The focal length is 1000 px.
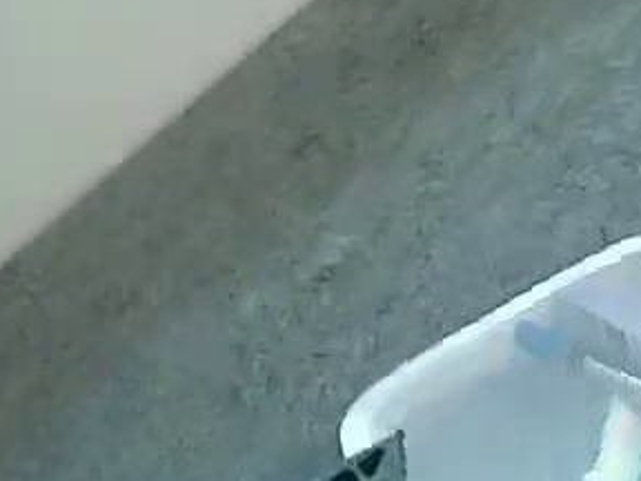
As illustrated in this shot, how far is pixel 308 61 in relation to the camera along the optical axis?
46.9cm

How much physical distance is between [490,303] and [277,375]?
0.09 m

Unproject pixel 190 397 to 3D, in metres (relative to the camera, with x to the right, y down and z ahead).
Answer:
(-0.051, 0.061, 0.399)

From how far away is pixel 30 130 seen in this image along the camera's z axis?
0.48 metres

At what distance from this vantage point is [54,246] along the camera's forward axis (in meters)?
0.47

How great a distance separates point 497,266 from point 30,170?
23.5 cm

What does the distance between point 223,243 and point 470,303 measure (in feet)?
0.39

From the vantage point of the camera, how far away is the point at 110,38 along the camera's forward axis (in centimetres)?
47.3

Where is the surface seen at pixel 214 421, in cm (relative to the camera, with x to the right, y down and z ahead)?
(-4.0, 6.9, 38.8)

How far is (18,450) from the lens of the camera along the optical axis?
0.42 metres

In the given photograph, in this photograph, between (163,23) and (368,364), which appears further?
(163,23)

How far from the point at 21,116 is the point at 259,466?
0.20 meters

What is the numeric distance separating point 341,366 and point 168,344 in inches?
3.19

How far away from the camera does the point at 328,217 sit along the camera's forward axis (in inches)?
16.43

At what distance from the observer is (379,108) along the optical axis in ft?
1.43

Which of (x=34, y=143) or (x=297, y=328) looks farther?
(x=34, y=143)

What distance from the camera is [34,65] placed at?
463 millimetres

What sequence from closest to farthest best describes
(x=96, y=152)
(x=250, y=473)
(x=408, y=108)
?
(x=250, y=473) < (x=408, y=108) < (x=96, y=152)

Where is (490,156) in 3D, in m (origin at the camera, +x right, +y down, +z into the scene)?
(0.068, -0.034, 0.399)

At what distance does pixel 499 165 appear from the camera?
15.54 inches

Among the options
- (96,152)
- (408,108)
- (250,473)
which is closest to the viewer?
(250,473)

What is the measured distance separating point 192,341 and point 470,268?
0.12 m

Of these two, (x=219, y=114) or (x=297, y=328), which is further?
(x=219, y=114)
